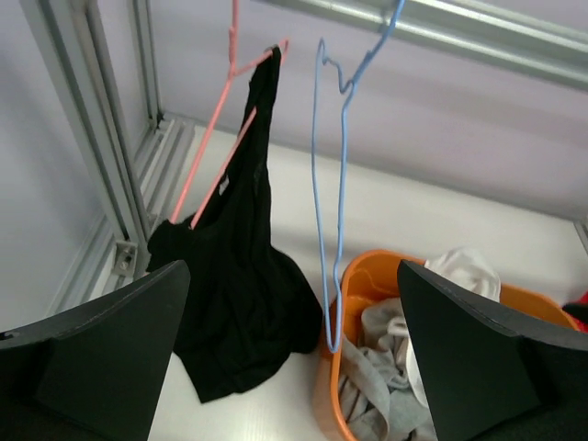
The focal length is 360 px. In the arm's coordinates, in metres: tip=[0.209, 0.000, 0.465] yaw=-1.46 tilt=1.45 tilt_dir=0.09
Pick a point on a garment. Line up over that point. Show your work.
Garment: pixel (252, 312)
Spot straight below the gripper: (233, 398)
Error right in the image ≈ 0.018 m
Error up in the image ≈ 0.123 m
Image right, in the arm's axes = (cos(yaw), sin(yaw)) = (cos(-1.46), sin(-1.46)) = (0.111, -0.994)
Image up, in the arm's axes = (-sin(yaw), cos(yaw)) = (0.994, 0.111)
Move = error right × image right + error up × image up = 0.018 × (0.111, -0.994) + 0.123 × (0.994, 0.111) = (0.124, -0.004) m
Goal = tip + move = (0.209, 0.000) + (0.124, -0.004) = (0.333, -0.004) m
Distance to move = √(0.124² + (-0.004)²) = 0.124 m
Lined up to begin with (within 0.02 m)? 0.124 ≥ 0.02, so no
